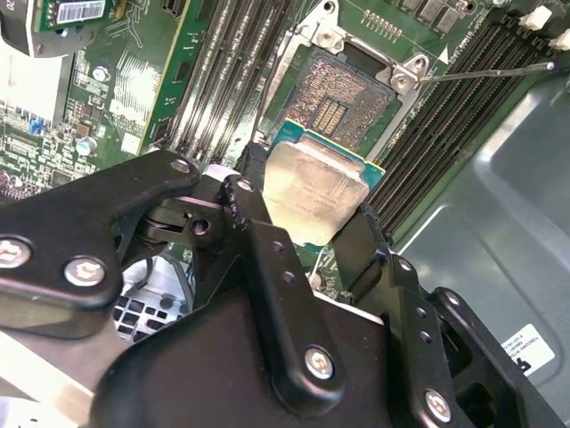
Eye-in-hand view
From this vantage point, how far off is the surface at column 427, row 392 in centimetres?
6.9 cm
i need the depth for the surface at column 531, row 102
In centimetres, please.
19.4 cm
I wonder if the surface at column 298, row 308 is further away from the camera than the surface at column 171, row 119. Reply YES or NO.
NO
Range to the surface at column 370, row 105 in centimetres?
19.4 cm
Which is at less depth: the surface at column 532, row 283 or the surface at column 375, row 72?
the surface at column 532, row 283
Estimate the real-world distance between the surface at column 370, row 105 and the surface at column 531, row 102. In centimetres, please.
9.0 cm
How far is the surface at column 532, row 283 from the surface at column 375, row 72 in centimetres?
12.5 cm
